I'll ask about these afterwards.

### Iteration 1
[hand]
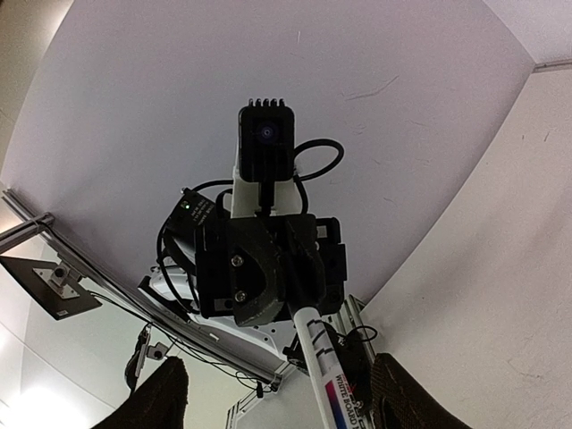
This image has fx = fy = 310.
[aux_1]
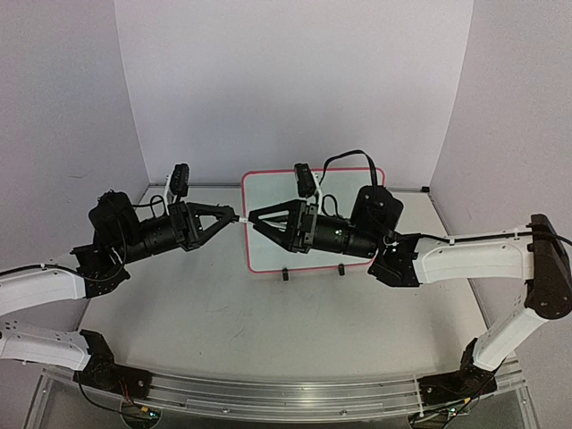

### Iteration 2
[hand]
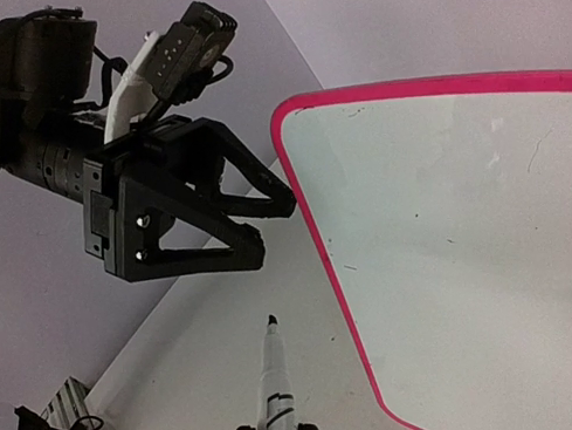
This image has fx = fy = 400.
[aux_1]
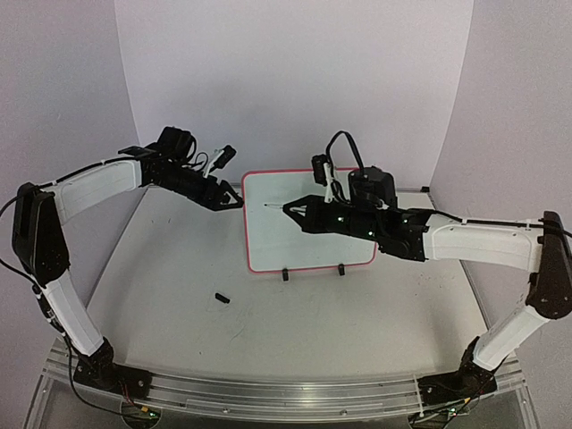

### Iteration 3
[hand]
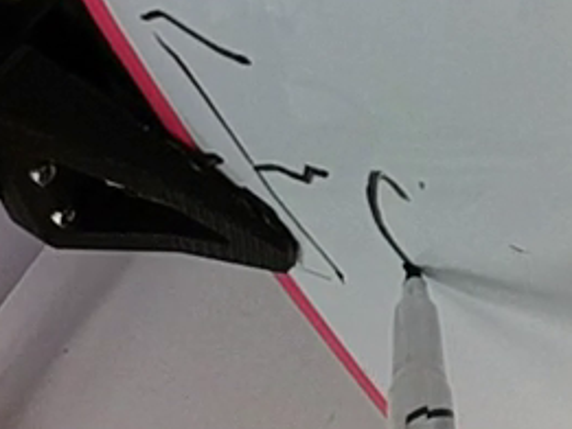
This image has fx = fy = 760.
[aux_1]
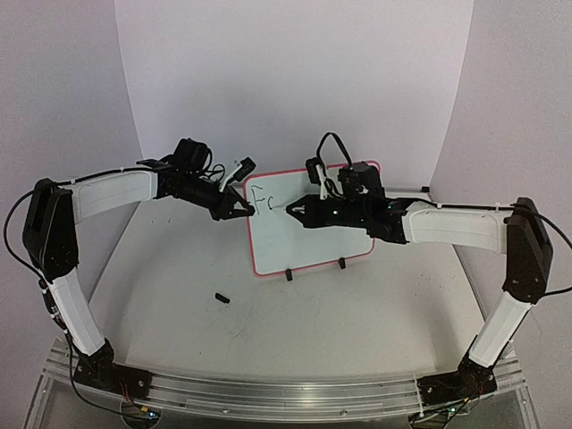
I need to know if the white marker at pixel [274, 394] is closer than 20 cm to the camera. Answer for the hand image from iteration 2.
Yes
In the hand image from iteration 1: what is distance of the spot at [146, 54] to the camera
52.6 cm
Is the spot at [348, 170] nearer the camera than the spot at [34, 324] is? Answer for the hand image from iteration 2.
Yes
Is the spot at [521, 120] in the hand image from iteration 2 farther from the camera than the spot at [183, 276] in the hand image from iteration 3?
No
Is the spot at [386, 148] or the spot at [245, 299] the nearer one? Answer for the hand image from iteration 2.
The spot at [386, 148]
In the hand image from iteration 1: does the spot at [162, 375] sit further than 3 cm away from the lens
Yes
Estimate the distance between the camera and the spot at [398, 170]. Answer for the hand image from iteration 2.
15.6 cm
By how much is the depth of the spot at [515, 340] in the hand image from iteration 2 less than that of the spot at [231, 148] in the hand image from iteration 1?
42.1 cm
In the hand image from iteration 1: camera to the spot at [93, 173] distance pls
59.6 cm
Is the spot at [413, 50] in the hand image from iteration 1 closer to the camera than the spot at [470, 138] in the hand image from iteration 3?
No
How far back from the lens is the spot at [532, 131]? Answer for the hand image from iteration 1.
43.3 cm
